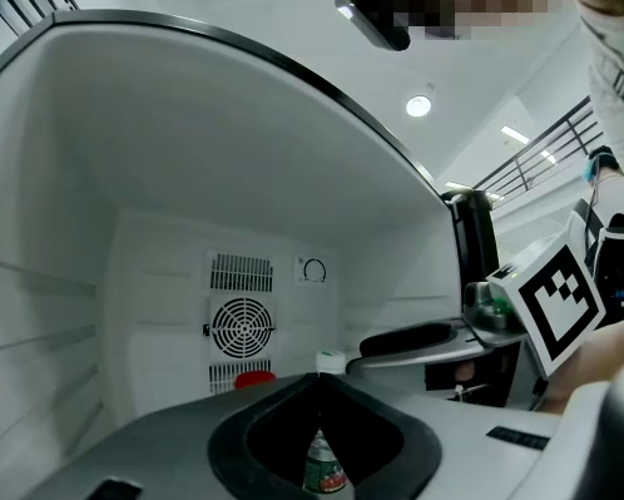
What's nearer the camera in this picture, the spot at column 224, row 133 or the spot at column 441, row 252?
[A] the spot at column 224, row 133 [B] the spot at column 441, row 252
[A]
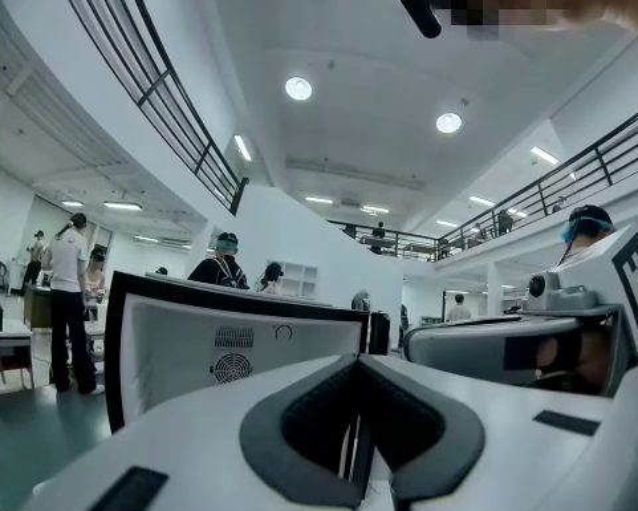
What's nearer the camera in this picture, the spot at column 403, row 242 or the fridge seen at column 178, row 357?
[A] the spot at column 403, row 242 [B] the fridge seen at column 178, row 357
[B]
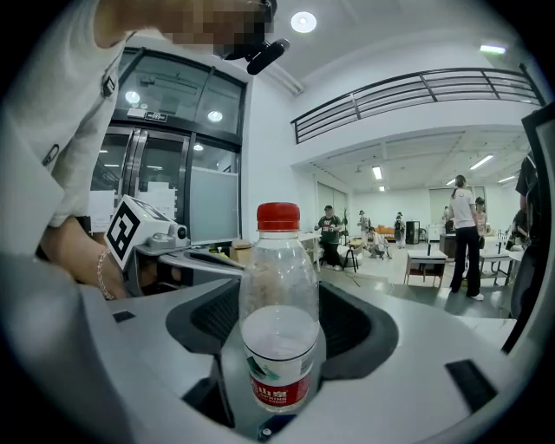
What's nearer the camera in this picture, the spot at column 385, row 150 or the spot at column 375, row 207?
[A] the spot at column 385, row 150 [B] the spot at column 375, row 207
[A]
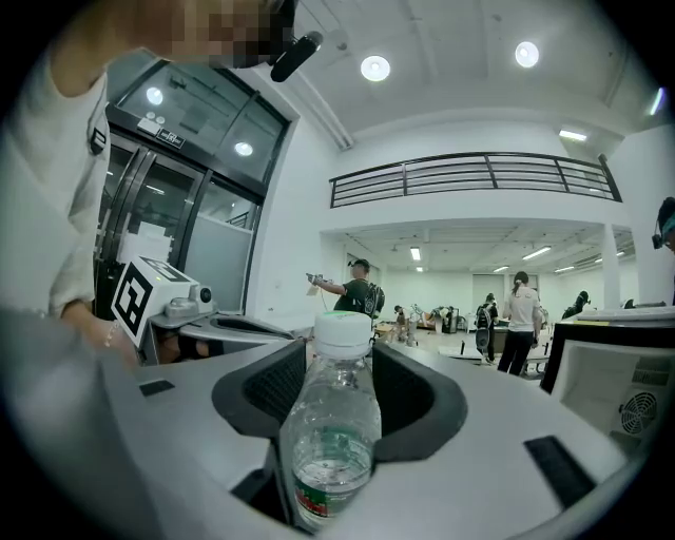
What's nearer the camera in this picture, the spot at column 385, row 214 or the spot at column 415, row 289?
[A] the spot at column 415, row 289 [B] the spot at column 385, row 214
[B]
